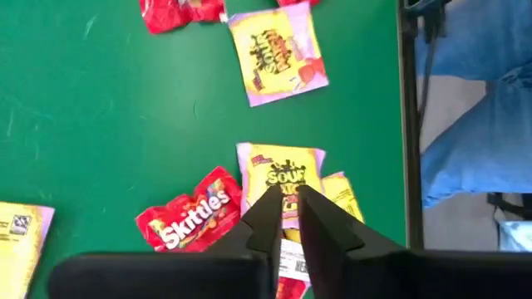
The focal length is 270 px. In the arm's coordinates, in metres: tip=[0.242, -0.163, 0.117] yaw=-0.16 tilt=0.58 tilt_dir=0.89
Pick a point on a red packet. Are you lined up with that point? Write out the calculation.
Red packet: at (181, 227)
Going straight down, the gripper lands at: (236, 195)
Gap right in the picture ≈ -0.042 m
Gap up in the picture ≈ -0.022 m
Picture right, in the arm's axes = (cos(yaw), sin(yaw)) = (cos(-0.16), sin(-0.16)) = (0.987, -0.159)
Picture up, in the arm's axes = (-sin(yaw), cos(yaw)) = (0.159, 0.987)
Move = gap right × picture right + gap up × picture up = -0.042 × (0.987, -0.159) + (-0.022) × (0.159, 0.987) = (-0.045, -0.015) m
Target = tip + move = (0.242, -0.163) + (-0.045, -0.015) = (0.197, -0.178) m
Distance to move = √((-0.045)² + (-0.015)²) = 0.047 m
Lined up (within 0.02 m)? 0.047 ≥ 0.02, so no
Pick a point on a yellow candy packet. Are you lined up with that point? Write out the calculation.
Yellow candy packet: at (25, 218)
Going straight down, the gripper lands at: (236, 195)
Gap right in the picture ≈ -0.141 m
Gap up in the picture ≈ -0.015 m
Picture right, in the arm's axes = (cos(yaw), sin(yaw)) = (cos(-0.16), sin(-0.16)) = (0.987, -0.159)
Picture up, in the arm's axes = (-sin(yaw), cos(yaw)) = (0.159, 0.987)
Move = gap right × picture right + gap up × picture up = -0.141 × (0.987, -0.159) + (-0.015) × (0.159, 0.987) = (-0.142, 0.008) m
Target = tip + move = (0.242, -0.163) + (-0.142, 0.008) = (0.100, -0.155) m
Distance to move = √((-0.142)² + 0.008²) = 0.142 m
Lined up (within 0.02 m)? 0.142 ≥ 0.02, so no
